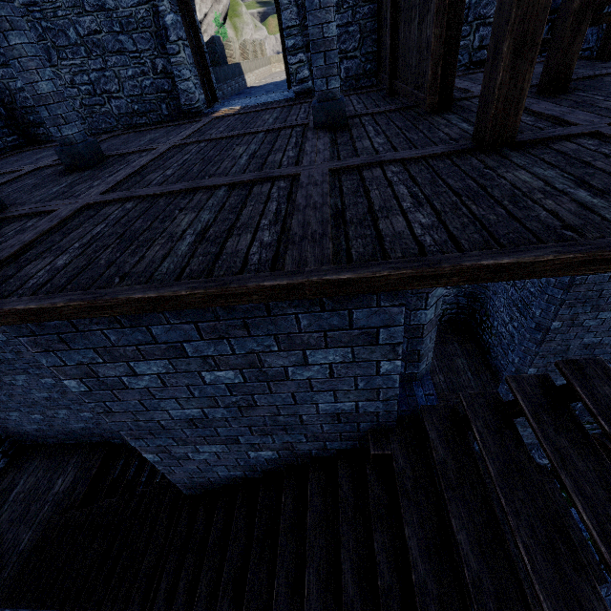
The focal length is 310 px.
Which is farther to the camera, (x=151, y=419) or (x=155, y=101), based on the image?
(x=155, y=101)

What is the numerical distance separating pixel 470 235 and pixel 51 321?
9.63 ft

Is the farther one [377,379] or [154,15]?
[154,15]

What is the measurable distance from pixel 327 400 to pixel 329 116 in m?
4.48

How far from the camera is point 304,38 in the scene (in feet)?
26.9

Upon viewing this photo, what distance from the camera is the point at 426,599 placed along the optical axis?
211cm

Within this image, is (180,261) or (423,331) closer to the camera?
(180,261)

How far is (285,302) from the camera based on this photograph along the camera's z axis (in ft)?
6.75

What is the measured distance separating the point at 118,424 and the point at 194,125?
7.26 meters

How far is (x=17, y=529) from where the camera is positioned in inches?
302

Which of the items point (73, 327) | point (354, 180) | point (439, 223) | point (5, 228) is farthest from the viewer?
point (5, 228)

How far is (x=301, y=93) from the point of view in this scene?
8914 mm

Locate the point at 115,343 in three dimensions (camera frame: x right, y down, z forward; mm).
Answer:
(-1503, 298, 2410)

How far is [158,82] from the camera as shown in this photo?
8961 mm

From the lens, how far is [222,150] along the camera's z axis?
508 cm

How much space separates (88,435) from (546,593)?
10.8 meters

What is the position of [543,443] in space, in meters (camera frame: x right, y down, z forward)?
(1.72, 0.99, 2.20)

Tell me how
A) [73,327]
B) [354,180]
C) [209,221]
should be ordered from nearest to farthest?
[73,327] < [209,221] < [354,180]

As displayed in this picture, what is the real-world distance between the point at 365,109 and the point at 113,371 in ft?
20.5

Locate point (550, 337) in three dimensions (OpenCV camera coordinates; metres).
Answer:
(5.16, 0.67, 6.44)

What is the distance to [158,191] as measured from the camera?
3693 millimetres

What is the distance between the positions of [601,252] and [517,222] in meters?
0.50

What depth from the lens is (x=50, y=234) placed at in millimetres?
3217
